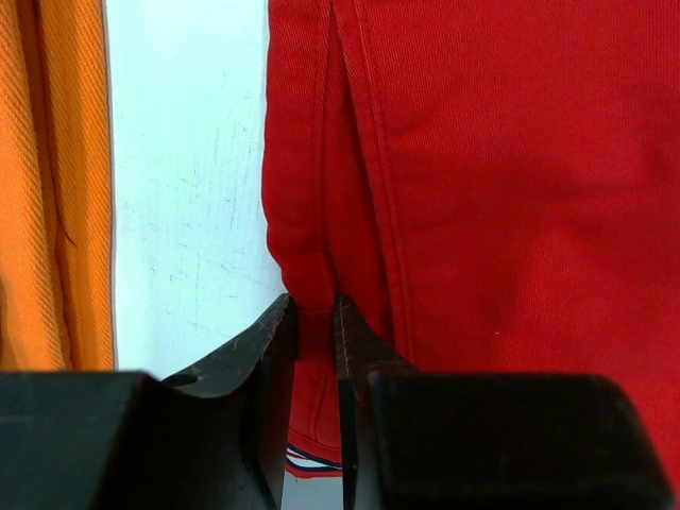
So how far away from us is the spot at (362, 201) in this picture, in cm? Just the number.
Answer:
13.1
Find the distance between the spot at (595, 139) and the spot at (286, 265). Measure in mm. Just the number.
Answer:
97
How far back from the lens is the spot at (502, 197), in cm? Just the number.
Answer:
12.3
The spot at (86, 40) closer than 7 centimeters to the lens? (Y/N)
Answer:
N.
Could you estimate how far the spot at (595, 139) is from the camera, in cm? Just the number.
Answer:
11.2
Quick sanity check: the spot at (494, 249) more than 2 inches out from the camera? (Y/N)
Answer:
Y.
